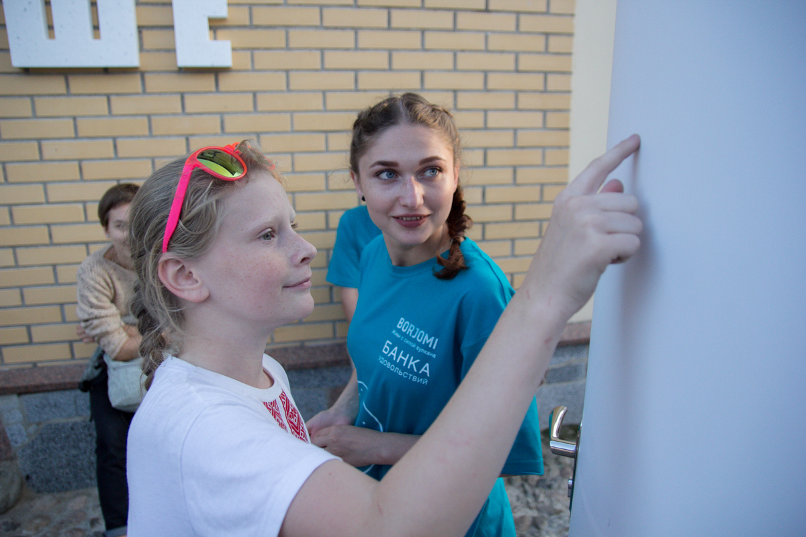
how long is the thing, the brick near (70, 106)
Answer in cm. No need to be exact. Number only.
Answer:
22
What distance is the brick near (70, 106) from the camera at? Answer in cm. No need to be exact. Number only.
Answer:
171
